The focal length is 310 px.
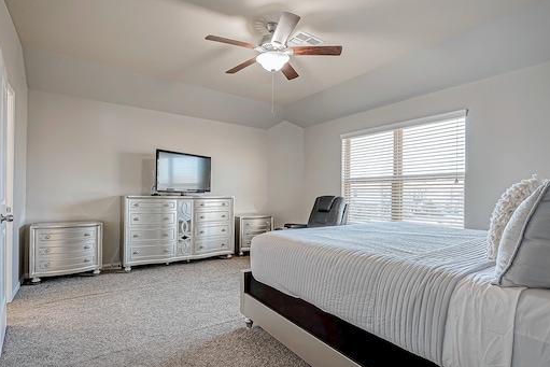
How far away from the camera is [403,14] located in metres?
2.64

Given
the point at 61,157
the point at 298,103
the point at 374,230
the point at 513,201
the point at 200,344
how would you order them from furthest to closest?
the point at 298,103, the point at 61,157, the point at 374,230, the point at 200,344, the point at 513,201

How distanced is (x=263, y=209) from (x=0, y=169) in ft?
14.4

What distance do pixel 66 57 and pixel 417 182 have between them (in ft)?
15.0

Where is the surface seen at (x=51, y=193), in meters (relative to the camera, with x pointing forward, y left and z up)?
(4.05, 2.92, -0.12)

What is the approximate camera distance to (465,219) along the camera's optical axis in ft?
11.8

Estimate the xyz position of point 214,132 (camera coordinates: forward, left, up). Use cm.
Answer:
(544, 106, 89)

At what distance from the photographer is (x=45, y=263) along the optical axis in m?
3.59

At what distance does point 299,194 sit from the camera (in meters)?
6.02

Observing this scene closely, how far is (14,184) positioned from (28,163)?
902 mm

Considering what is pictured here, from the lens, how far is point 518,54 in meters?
2.97

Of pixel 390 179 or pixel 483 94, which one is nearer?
pixel 483 94

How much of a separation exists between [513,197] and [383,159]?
10.9 ft

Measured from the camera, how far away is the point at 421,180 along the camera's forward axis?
407 cm

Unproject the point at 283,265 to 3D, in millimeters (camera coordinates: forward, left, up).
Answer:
(2034, -55, -527)

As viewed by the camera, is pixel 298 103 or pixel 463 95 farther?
pixel 298 103

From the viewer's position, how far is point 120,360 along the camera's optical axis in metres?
1.99

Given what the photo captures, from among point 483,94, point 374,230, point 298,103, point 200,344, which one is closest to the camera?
point 200,344

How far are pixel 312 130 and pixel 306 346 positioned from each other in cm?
443

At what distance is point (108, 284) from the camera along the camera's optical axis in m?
3.58

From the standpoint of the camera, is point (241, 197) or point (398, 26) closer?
point (398, 26)

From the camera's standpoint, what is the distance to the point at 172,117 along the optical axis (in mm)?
4991

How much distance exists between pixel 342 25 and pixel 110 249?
4.09 meters
